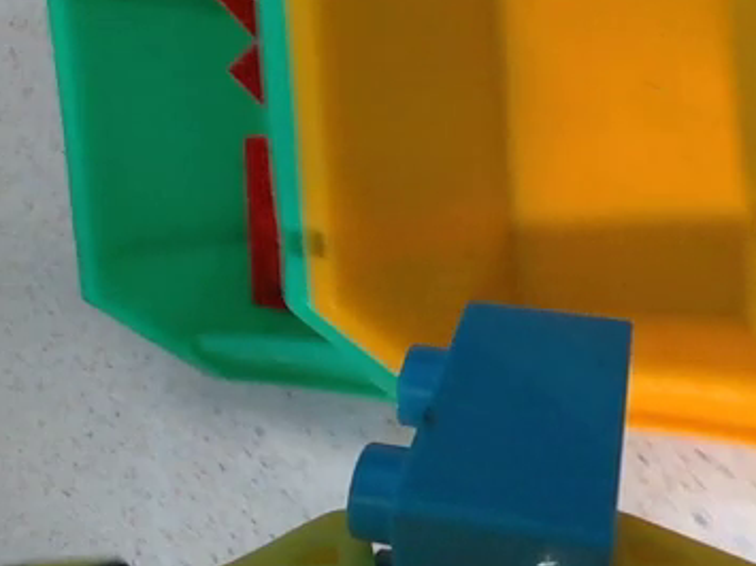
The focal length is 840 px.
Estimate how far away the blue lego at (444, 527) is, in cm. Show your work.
Actual span ~ 2.4 cm
Opposite edges: (349, 518), (612, 543)
Span in the image = sqrt((612 - 349)**2 + (543 - 518)**2) = 264 px
Distance = focal length * actual span / span in the image = 840 * 2.4 / 264 = 7.6 cm
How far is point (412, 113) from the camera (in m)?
0.23
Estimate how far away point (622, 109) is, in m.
0.23
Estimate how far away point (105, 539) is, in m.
0.46
